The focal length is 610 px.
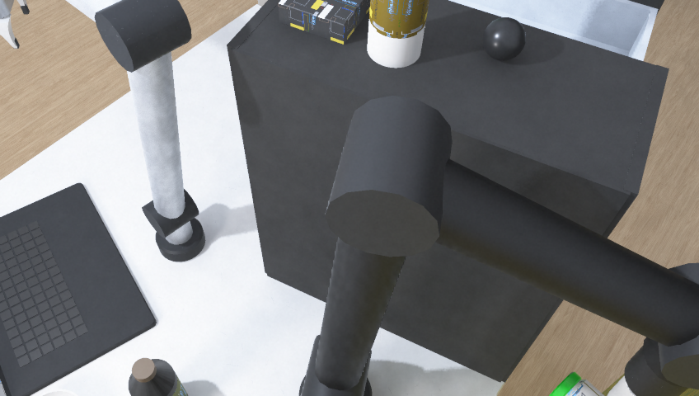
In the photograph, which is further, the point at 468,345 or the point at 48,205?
the point at 48,205

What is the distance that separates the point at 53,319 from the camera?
1017 millimetres

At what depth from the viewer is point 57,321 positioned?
3.336 ft

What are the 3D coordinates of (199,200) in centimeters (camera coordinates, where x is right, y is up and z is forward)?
(-29.2, -0.6, 118.3)

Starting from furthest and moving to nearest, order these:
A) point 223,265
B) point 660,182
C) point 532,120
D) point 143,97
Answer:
point 660,182
point 223,265
point 143,97
point 532,120

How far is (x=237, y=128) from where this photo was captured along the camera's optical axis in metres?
1.30

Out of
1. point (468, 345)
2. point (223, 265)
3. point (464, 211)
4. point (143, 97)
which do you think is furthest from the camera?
point (223, 265)

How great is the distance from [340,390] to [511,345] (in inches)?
10.24

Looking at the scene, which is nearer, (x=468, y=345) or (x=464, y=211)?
(x=464, y=211)

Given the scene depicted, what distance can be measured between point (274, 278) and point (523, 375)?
99.0 cm

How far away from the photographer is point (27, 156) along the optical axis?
2.16m

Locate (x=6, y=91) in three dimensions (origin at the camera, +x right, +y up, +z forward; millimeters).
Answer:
(-1323, 408, 2340)

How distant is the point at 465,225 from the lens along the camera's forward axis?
0.47 m

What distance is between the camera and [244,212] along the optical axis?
1.17 metres

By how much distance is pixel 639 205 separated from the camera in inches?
83.36

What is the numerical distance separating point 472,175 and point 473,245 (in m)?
0.06

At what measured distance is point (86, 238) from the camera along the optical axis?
3.651 feet

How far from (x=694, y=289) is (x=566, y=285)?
0.14m

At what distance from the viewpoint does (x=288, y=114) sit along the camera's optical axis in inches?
27.97

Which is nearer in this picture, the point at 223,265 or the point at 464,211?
the point at 464,211

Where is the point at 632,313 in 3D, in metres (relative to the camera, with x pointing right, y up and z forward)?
(0.248, -0.101, 0.531)

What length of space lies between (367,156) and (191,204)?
64.9 cm

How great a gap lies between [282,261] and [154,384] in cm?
28.4
